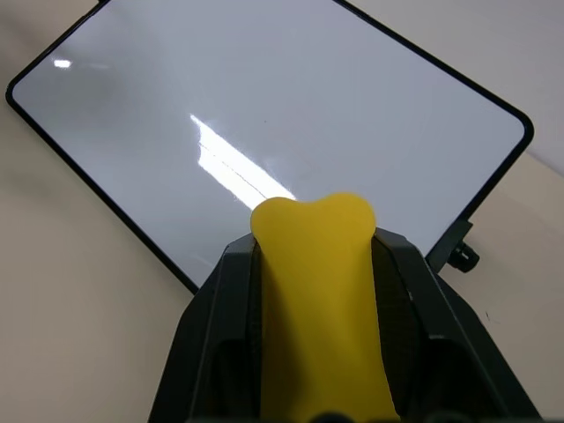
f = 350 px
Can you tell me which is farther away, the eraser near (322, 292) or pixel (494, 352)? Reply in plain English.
The eraser near (322, 292) is the more distant one.
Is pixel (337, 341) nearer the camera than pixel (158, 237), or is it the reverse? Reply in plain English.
It looks like pixel (337, 341) is nearer.
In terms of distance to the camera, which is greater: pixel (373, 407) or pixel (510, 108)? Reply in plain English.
My answer is pixel (510, 108).
